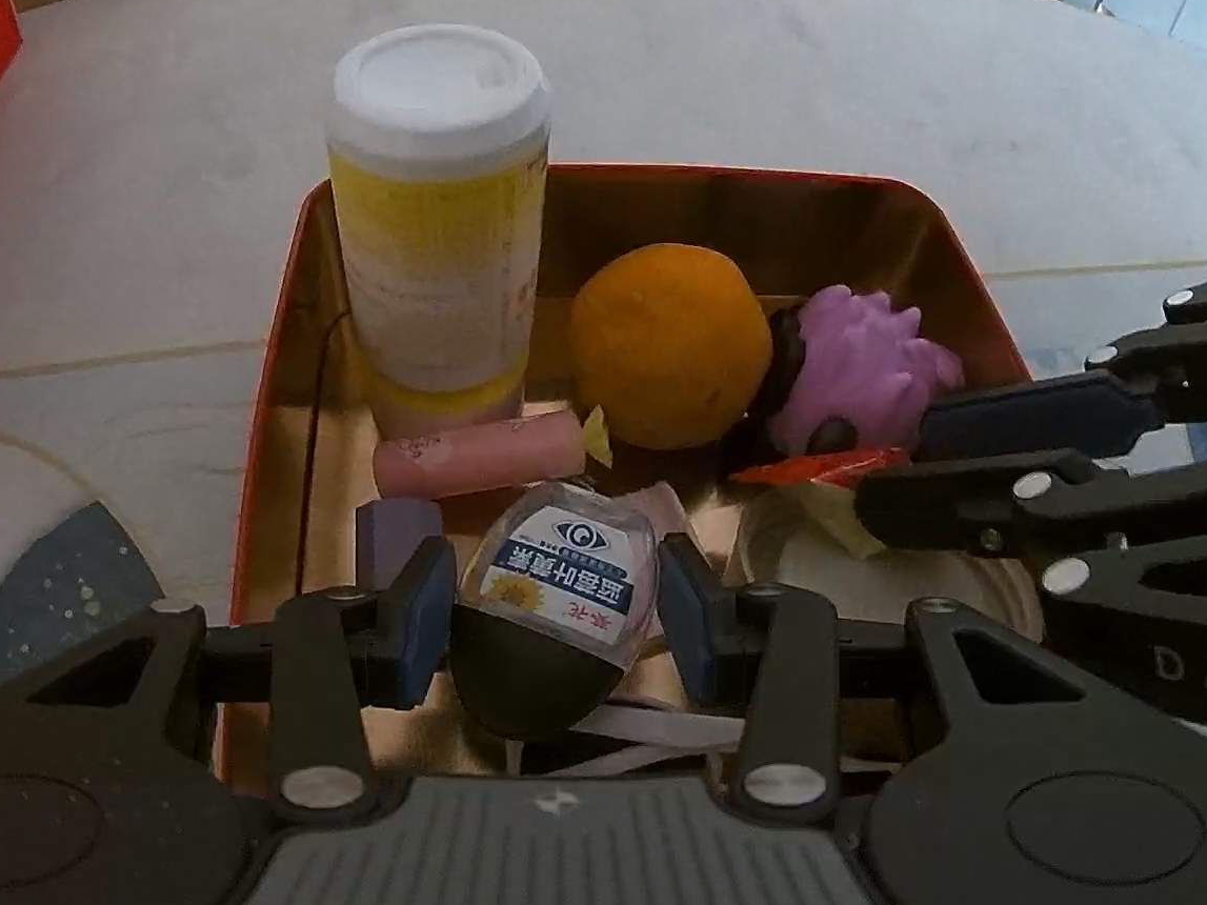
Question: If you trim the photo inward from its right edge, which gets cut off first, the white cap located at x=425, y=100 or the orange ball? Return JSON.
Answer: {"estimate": "the orange ball"}

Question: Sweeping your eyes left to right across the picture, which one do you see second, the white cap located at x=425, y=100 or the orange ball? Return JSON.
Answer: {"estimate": "the orange ball"}

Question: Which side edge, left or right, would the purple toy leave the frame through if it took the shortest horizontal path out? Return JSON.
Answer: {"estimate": "right"}

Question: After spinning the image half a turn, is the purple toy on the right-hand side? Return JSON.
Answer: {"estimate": "no"}

